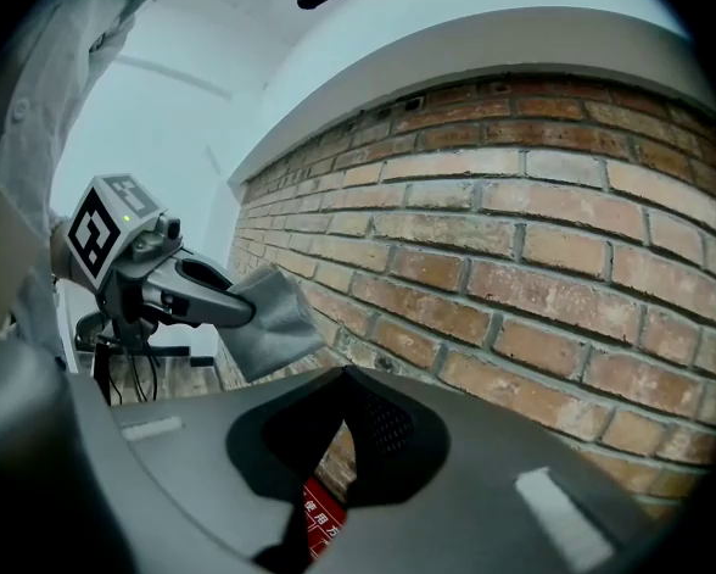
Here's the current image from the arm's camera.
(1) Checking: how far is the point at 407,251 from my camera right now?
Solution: Roughly 28.8 cm
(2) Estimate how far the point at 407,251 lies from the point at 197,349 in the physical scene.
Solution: Roughly 169.8 cm
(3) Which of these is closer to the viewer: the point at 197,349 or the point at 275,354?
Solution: The point at 275,354
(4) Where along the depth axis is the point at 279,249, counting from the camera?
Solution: Roughly 58.1 cm
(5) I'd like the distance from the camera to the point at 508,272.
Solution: Roughly 19.5 cm
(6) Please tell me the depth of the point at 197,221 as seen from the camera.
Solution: Roughly 96.4 cm
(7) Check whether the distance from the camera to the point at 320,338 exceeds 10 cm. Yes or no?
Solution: Yes
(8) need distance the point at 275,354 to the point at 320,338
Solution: Roughly 4.9 cm
